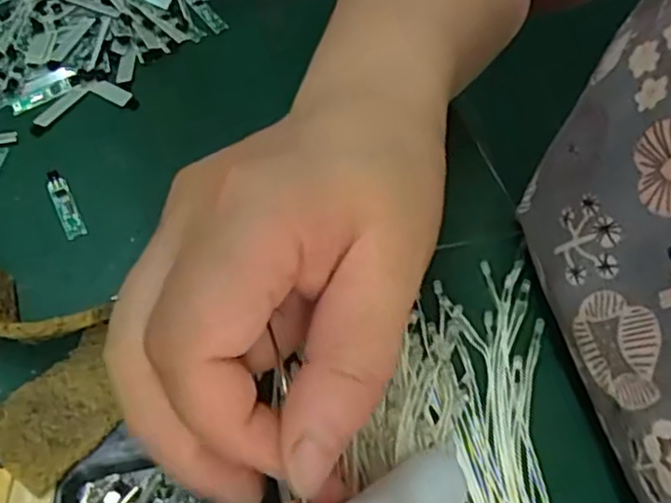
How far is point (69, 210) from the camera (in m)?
0.310
